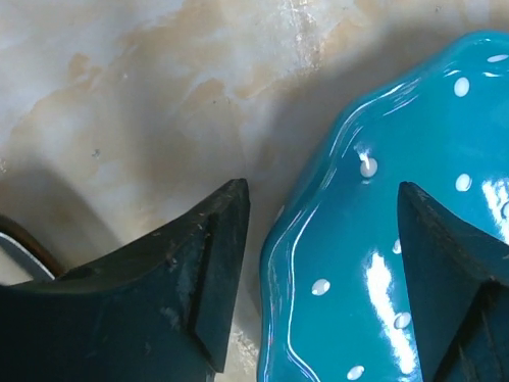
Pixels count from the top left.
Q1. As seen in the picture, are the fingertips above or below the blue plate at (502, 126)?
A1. Below.

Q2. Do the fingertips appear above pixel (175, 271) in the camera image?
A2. Yes.

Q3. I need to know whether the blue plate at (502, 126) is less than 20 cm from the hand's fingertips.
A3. Yes.

